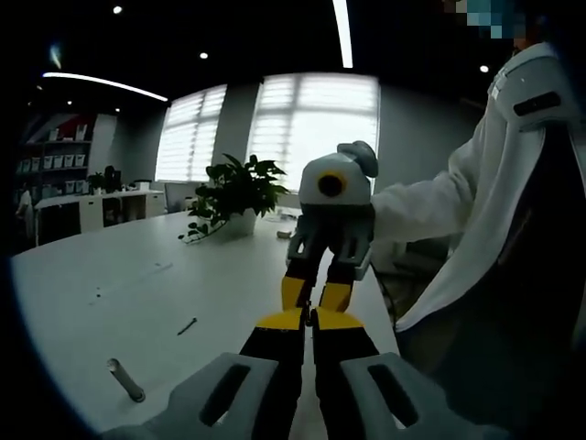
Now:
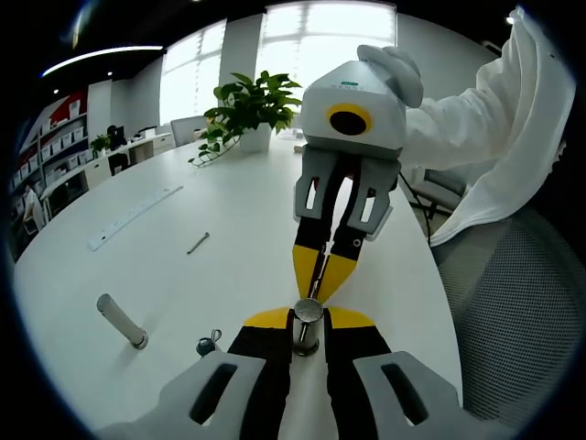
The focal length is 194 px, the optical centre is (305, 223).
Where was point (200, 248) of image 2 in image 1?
[189, 331]
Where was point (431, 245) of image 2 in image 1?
[396, 330]
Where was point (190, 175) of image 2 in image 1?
[180, 252]
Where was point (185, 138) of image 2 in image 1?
[176, 203]
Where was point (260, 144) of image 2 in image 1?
[245, 228]
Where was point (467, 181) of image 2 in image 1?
[449, 247]
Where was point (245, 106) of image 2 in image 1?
[234, 188]
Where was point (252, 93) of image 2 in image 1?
[240, 175]
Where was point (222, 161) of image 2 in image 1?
[209, 242]
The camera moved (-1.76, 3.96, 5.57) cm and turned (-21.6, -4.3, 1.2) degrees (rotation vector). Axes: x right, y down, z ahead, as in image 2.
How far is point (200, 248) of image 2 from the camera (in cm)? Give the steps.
In image 1: (189, 331)
Lens distortion: too large to triangulate
Depth ≈ 24.7 cm
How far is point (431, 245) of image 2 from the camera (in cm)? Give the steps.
In image 1: (396, 330)
Lens distortion: too large to triangulate
Depth ≈ 29.0 cm
